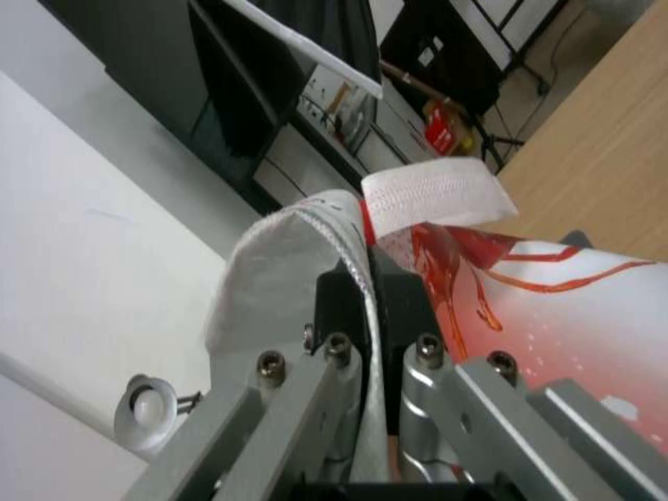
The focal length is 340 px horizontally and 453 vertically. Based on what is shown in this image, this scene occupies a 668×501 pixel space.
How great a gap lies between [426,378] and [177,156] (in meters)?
0.983

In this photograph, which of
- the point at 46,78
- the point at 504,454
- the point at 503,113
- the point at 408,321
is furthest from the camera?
the point at 503,113

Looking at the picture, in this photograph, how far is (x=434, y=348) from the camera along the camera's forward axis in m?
0.091

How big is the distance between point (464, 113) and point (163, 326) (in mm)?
2286

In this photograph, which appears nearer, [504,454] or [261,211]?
[504,454]

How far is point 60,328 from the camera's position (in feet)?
3.571

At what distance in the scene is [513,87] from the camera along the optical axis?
2.314 meters

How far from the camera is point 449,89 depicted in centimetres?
244.9

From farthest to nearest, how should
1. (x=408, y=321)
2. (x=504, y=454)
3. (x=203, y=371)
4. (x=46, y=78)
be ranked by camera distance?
(x=203, y=371), (x=46, y=78), (x=408, y=321), (x=504, y=454)

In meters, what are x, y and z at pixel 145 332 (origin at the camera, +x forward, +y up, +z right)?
(1.029, -0.187, -0.583)

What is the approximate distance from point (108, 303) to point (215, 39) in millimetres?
661

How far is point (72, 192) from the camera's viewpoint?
854 mm

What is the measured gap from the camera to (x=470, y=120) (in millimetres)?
2472

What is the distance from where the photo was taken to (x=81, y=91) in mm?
841

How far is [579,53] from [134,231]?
225.1cm

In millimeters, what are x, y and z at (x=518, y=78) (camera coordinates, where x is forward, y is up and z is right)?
(2307, 897, 1256)

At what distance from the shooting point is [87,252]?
0.932m

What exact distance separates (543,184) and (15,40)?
1166 millimetres

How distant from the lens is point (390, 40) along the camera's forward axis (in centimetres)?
234.7

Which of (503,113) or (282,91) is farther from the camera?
(503,113)

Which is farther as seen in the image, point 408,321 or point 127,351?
point 127,351

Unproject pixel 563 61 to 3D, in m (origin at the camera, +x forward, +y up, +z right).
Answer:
(1.940, 0.829, 1.322)

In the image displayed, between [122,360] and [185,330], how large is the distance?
0.978 ft
